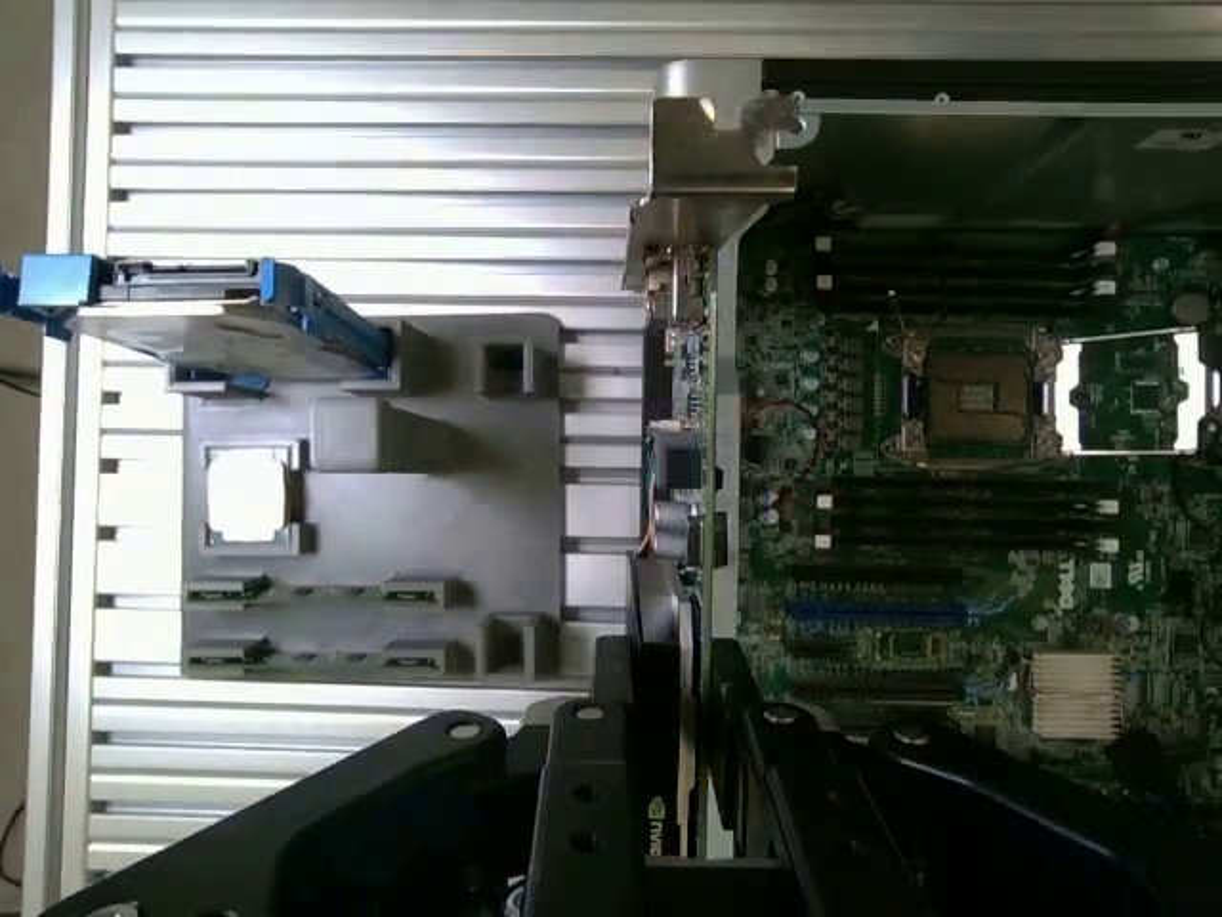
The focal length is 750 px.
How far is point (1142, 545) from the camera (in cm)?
39.9
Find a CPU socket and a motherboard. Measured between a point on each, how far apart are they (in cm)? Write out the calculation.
CPU socket: at (974, 386), depth ≈ 40.1 cm
Motherboard: at (982, 488), depth ≈ 40.0 cm
Gap in the image plane ≈ 5.4 cm
Depth gap = 40.1 − 40.0 = 0.1 cm
Straight-line distance = √(gap in the image plane² + depth gap²) = √(5.4² + 0.1²) = 5.4 cm
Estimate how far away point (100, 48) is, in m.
0.444
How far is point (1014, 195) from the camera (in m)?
0.360
